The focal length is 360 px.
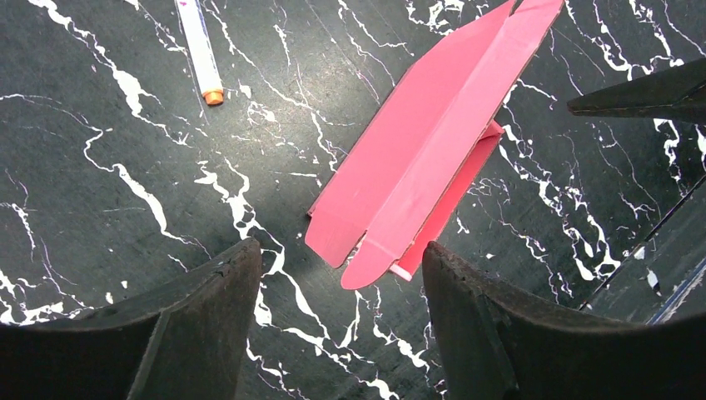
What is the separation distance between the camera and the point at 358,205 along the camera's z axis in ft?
0.57

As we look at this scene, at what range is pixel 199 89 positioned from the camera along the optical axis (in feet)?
0.74

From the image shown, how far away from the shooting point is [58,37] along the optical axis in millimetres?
207

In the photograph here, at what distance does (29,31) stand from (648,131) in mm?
471

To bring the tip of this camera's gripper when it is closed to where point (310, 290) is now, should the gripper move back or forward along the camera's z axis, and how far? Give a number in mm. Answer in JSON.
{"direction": "forward", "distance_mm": 100}

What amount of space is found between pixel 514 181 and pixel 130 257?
282 mm

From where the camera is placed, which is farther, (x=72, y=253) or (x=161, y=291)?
(x=72, y=253)

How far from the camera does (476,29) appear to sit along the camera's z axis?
18.6 cm

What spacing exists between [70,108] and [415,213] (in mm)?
211

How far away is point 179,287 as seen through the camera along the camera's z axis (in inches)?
3.63

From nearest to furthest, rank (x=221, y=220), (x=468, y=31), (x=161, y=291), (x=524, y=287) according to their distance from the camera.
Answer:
(x=161, y=291), (x=468, y=31), (x=221, y=220), (x=524, y=287)

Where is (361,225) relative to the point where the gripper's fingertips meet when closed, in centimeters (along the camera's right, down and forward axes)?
(0.9, -0.8, 1.0)

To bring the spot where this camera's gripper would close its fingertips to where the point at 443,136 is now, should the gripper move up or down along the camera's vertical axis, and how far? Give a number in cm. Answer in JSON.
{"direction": "up", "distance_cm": 4.6}

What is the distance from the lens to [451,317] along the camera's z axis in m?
0.11

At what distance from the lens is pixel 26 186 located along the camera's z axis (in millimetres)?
206

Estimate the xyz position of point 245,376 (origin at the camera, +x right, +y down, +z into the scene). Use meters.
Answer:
(-0.068, 0.116, 0.241)

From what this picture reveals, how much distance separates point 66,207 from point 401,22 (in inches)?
9.84

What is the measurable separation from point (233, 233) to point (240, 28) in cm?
13.3

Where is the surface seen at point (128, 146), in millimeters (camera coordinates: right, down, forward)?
(-133, -35, 218)

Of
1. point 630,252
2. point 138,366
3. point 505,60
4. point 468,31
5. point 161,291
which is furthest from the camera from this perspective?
point 630,252

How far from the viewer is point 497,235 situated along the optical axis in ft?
0.94

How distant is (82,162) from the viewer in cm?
21.2

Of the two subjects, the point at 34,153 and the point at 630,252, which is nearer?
the point at 34,153

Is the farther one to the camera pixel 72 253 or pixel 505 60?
pixel 72 253

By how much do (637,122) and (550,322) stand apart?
35.0 centimetres

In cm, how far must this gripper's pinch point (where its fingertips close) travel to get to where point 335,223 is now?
3.8

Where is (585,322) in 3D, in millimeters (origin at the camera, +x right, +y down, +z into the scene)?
(44, 22, 65)
